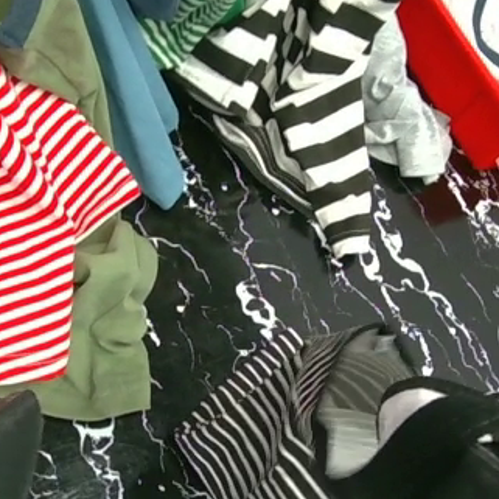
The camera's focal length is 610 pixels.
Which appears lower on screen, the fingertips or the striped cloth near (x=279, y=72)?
the fingertips

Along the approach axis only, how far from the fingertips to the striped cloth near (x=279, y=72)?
~39.3 centimeters

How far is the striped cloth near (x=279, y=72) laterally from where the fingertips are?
4.1 centimeters right

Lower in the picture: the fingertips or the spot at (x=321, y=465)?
the spot at (x=321, y=465)

